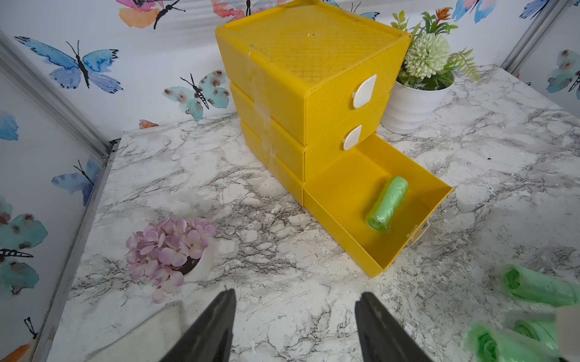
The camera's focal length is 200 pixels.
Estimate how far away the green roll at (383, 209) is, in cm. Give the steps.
Physical size ≈ 9.9 cm
Opposite edges: (373, 228), (401, 177)
Size in pixels = √((401 − 373)² + (228 − 177)²) = 58 px
Distance = focal length × physical size ÷ size in pixels = 200 × 9.9 ÷ 58 = 34.1 cm
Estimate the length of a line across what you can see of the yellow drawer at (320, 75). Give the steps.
Physical size ≈ 25.8 cm
Opposite edges: (216, 36), (384, 99)
Size in pixels = √((384 − 216)² + (99 − 36)²) = 179 px
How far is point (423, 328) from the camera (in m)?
0.279
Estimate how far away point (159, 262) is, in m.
0.240
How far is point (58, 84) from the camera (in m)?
0.398
